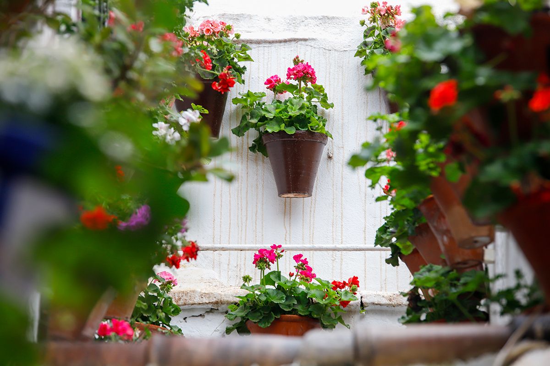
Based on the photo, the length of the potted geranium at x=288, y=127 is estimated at 40 cm.
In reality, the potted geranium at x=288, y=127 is 27 cm wide.
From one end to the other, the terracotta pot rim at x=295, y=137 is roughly 19 cm.
